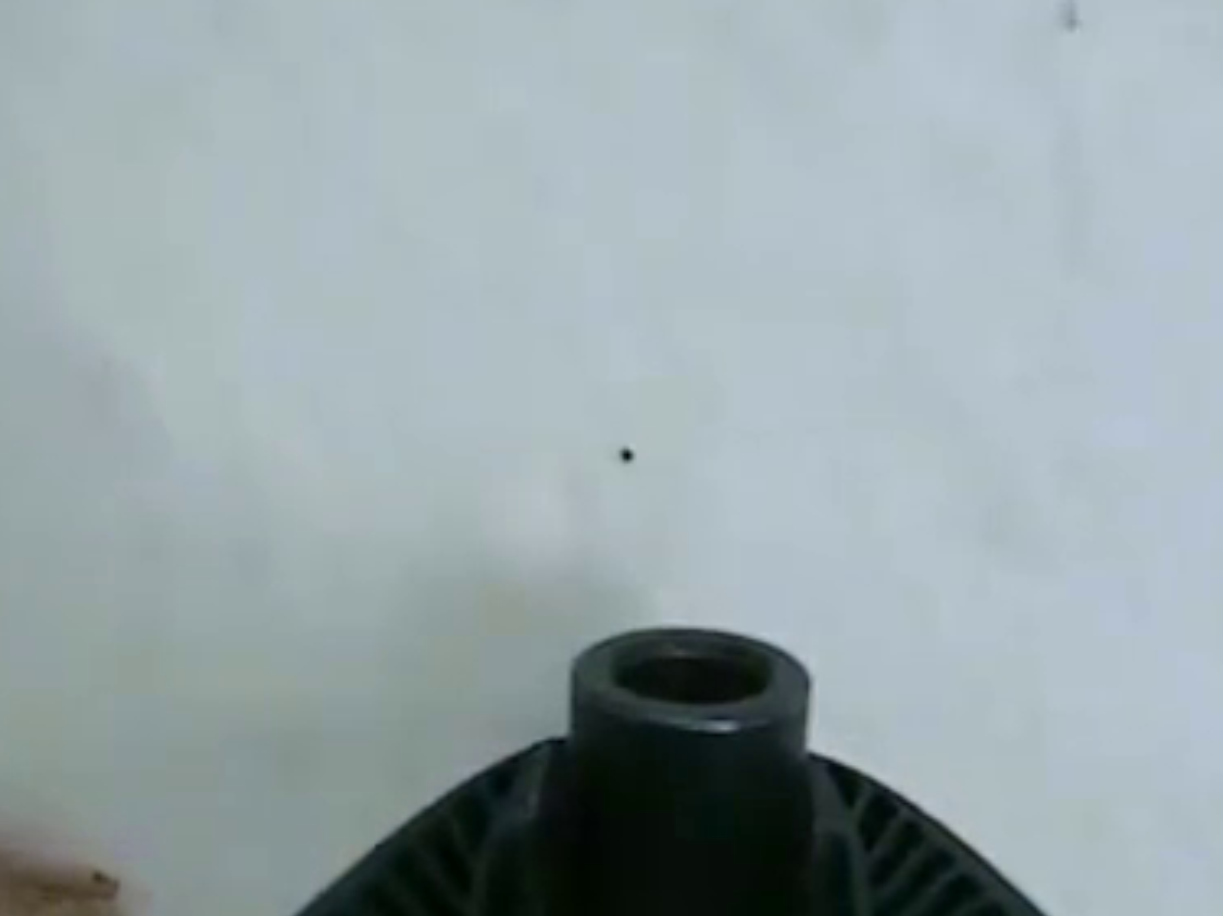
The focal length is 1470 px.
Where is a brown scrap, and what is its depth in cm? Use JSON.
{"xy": [11, 891], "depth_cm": 15.8}
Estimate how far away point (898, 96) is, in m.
0.15
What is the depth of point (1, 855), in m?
0.16
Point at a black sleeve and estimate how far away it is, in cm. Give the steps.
Position in the image: (679, 731)
Endpoints: (556, 871), (810, 871)
Apparent size = 810 − 556 = 254 px
Real size ≈ 2.2 cm
Depth = focal length × real size ÷ apparent size = 1470 × 2.2 ÷ 254 = 12.7 cm
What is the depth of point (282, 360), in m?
0.15
